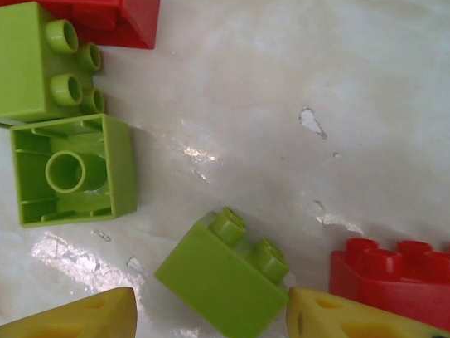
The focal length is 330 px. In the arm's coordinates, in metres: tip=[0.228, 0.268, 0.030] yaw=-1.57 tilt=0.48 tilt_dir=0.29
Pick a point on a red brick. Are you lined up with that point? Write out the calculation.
Red brick: at (70, 2)
Where the gripper would land: (212, 303)
Gap right in the image ≈ -0.039 m
Gap up in the image ≈ 0.085 m
Image right, in the arm's axes = (cos(yaw), sin(yaw)) = (cos(-1.57), sin(-1.57)) = (0.001, -1.000)
Image up, in the arm's axes = (-sin(yaw), cos(yaw)) = (1.000, 0.001)
Move = gap right * image right + gap up * image up = -0.039 * (0.001, -1.000) + 0.085 * (1.000, 0.001) = (0.085, 0.039) m
New position = tip + move = (0.228, 0.268) + (0.085, 0.039) = (0.313, 0.307) m
Distance to move = sqrt(0.085^2 + 0.039^2) = 0.094 m
Lined up (within 0.02 m)? 0.094 >= 0.02, so no
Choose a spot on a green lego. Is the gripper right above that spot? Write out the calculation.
Green lego: at (222, 277)
Where the gripper would land: (212, 303)
Gap right in the image ≈ 0.004 m
Gap up in the image ≈ 0.010 m
Image right, in the arm's axes = (cos(yaw), sin(yaw)) = (cos(-1.57), sin(-1.57)) = (0.001, -1.000)
Image up, in the arm's axes = (-sin(yaw), cos(yaw)) = (1.000, 0.001)
Move = gap right * image right + gap up * image up = 0.004 * (0.001, -1.000) + 0.010 * (1.000, 0.001) = (0.010, -0.004) m
New position = tip + move = (0.228, 0.268) + (0.010, -0.004) = (0.238, 0.264) m
Distance to move = sqrt(0.010^2 + (-0.004)^2) = 0.011 m
Lined up (within 0.02 m)? 0.011 < 0.02, so yes
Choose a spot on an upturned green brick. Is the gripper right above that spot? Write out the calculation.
Upturned green brick: at (73, 169)
Where the gripper would land: (212, 303)
Gap right in the image ≈ -0.052 m
Gap up in the image ≈ 0.040 m
Image right, in the arm's axes = (cos(yaw), sin(yaw)) = (cos(-1.57), sin(-1.57)) = (0.001, -1.000)
Image up, in the arm's axes = (-sin(yaw), cos(yaw)) = (1.000, 0.001)
Move = gap right * image right + gap up * image up = -0.052 * (0.001, -1.000) + 0.040 * (1.000, 0.001) = (0.040, 0.052) m
New position = tip + move = (0.228, 0.268) + (0.040, 0.052) = (0.268, 0.320) m
Distance to move = sqrt(0.040^2 + 0.052^2) = 0.066 m
Lined up (within 0.02 m)? 0.066 >= 0.02, so no
